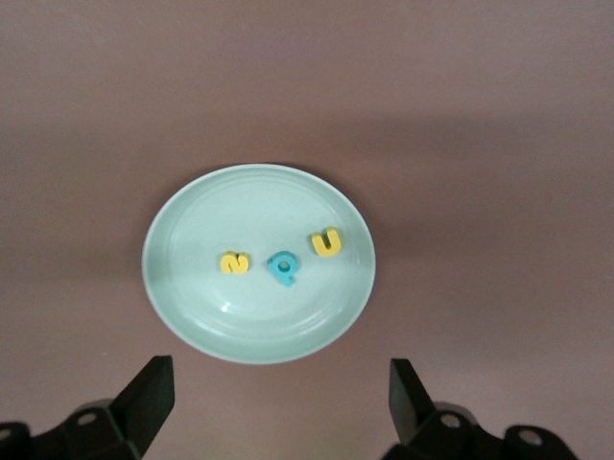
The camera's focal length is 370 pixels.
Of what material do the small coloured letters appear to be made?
The small letters appear to be made of plastic or foam.
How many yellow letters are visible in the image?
There are two yellow letters visible.
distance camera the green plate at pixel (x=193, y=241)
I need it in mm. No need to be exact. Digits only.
322
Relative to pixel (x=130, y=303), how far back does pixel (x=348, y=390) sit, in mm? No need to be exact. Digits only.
70
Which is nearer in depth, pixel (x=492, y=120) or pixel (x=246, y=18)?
pixel (x=246, y=18)
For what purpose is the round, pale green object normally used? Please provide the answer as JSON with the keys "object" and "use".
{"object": "plate", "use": "holding or serving food"}
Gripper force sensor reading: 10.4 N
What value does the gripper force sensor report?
10.4 N
